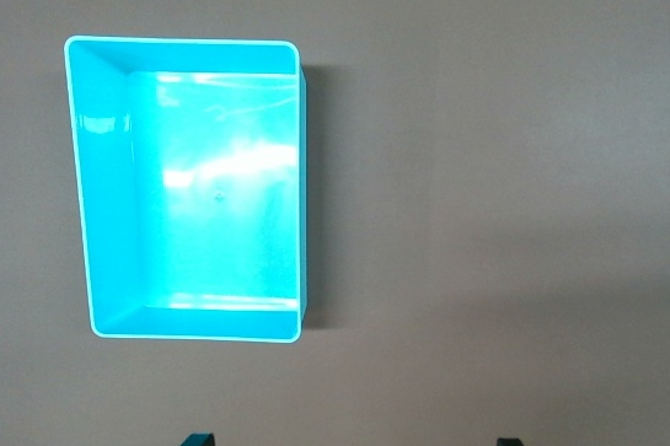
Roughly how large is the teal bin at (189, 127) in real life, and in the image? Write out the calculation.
Real size ≈ 32.5 cm
Edge pixels: (185, 39), (185, 338)
Size in the image = 338 − 39 = 299 px
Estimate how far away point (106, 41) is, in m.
0.490
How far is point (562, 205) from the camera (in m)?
0.613
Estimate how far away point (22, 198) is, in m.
0.608
